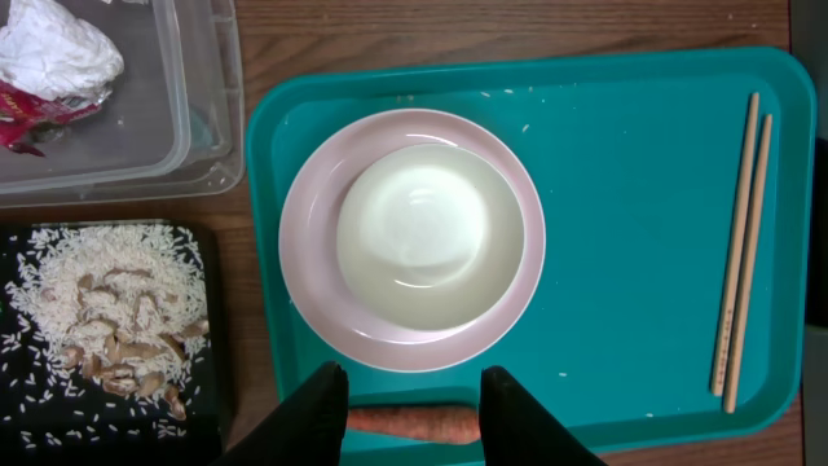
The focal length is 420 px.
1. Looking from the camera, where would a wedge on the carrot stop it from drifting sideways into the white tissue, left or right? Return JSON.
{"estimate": "left"}
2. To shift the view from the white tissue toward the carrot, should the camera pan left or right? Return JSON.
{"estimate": "right"}
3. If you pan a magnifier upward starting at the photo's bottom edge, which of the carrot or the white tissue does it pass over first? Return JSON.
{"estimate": "the carrot"}
